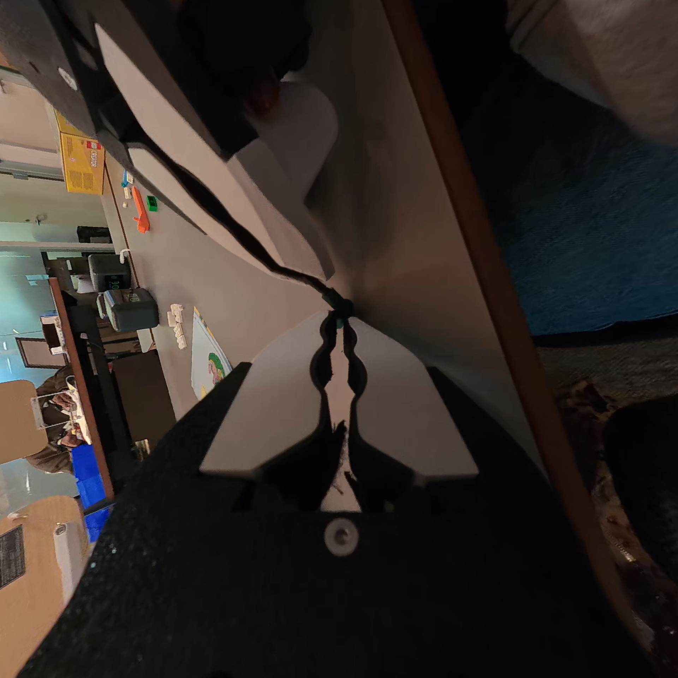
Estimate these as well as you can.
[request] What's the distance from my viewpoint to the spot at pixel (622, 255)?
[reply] ~6.4 in
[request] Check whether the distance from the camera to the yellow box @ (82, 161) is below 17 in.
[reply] nope
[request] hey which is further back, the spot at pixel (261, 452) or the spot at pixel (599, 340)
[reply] the spot at pixel (599, 340)
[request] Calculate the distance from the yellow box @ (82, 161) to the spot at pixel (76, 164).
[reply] ~0.7 in
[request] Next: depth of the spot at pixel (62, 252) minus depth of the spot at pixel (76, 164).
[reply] ~118.7 in
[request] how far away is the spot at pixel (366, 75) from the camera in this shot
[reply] ~4.5 in
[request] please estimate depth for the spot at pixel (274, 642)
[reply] ~1.5 in
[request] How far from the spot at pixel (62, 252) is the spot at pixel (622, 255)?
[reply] ~200.2 in
